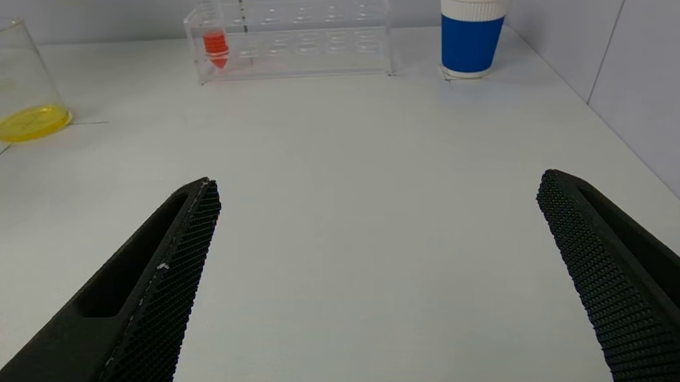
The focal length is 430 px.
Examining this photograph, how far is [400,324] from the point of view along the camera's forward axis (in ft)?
0.810

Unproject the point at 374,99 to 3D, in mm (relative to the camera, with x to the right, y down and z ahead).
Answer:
(38, -101, 474)

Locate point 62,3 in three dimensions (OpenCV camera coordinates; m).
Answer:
(-0.415, -0.280, 0.648)

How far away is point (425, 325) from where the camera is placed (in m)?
0.245

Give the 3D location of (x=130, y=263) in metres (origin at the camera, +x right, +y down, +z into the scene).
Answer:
(-0.045, 0.016, 0.091)

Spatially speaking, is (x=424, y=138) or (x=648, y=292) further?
(x=424, y=138)

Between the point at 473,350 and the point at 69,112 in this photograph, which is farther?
the point at 69,112

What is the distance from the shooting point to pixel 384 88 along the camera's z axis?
0.494m

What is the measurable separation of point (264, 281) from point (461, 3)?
35.4cm

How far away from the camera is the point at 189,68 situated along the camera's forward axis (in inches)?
22.50

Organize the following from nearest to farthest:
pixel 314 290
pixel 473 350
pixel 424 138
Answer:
1. pixel 473 350
2. pixel 314 290
3. pixel 424 138

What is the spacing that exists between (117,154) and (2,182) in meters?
0.097

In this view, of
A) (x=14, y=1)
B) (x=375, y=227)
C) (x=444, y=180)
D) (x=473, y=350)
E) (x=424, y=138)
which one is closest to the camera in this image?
(x=473, y=350)

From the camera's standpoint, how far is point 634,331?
80 mm

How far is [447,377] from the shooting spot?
220 millimetres

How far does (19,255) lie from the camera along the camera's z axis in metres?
0.309

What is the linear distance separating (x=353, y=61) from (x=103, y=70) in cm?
34.1

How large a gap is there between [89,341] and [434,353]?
196mm

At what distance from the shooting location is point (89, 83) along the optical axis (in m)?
0.549

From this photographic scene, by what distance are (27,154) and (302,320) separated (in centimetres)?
34.7

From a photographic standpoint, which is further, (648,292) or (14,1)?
(14,1)

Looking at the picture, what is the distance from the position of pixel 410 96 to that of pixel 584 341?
31.4 centimetres

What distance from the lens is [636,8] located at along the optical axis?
364 mm
